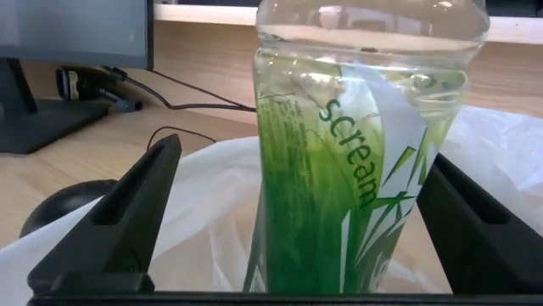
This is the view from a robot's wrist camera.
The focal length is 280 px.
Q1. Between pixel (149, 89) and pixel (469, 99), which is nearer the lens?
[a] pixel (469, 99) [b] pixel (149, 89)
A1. a

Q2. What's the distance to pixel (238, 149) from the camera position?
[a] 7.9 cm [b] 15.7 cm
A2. b

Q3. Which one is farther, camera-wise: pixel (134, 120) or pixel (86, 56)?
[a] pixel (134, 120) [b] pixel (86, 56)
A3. a

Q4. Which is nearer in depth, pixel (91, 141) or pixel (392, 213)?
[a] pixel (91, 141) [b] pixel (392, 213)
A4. b

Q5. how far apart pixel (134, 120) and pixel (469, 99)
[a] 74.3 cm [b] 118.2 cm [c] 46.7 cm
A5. c

